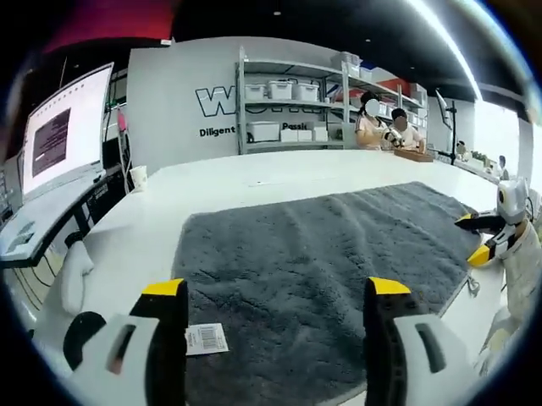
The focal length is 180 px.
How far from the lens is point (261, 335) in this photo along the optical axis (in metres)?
0.120

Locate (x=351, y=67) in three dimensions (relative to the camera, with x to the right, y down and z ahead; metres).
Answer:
(1.240, -2.169, 2.055)

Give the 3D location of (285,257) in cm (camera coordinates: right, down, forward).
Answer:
(1.4, 6.8, 21.5)

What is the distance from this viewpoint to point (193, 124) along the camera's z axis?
2.263 m

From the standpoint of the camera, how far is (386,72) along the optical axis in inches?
114.41

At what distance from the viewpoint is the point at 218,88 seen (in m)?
2.180

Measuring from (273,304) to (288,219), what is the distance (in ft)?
0.549

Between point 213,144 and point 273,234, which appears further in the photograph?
point 213,144

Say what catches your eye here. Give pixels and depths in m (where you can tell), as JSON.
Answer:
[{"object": "grey towel", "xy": [330, 245], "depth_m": 0.231}, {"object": "monitor", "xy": [63, 131]}, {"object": "white barcode label", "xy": [206, 339], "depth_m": 0.111}]

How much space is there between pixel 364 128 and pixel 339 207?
1.486 meters

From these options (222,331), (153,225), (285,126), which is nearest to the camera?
(222,331)

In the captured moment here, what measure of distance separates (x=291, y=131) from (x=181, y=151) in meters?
1.634

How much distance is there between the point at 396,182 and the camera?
0.495 meters

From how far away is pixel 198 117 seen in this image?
225.0cm

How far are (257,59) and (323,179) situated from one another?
2.062m

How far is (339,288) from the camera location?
0.163m

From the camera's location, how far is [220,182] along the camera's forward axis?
535 millimetres

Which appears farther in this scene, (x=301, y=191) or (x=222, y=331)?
(x=301, y=191)
